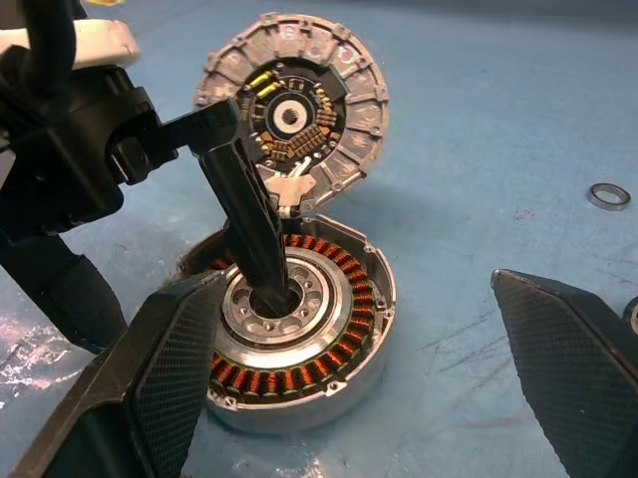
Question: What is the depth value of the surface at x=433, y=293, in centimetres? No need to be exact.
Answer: 19 centimetres.

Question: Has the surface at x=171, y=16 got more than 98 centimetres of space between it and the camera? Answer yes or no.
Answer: No.

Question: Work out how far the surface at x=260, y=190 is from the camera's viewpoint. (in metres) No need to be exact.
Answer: 0.14 metres.

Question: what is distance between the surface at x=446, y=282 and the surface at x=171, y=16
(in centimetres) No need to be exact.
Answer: 53 centimetres.

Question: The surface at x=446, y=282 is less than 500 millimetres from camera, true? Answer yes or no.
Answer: Yes.

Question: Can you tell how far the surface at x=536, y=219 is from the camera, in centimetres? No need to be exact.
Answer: 22 centimetres.

